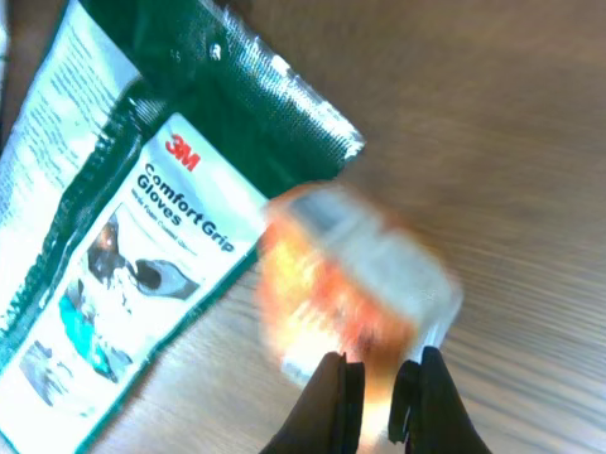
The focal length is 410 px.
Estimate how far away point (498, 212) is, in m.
0.14
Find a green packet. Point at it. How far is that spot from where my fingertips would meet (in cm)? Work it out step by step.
Where the fingertips would meet: pixel (352, 376), depth ≈ 9.5 cm
Green packet: pixel (219, 133), depth ≈ 16.5 cm
Ahead = object depth − fingertip depth = 16.5 − 9.5 = 7.0 cm
Right of the fingertips ≈ -5.4 cm
Down from the fingertips ≈ -7.2 cm
Straight-line distance = √(ahead² + right² + down²) = √(7.0² + (-5.4)² + (-7.2)²) = 11.4 cm
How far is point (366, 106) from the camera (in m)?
0.15
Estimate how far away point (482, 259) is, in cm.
15.0
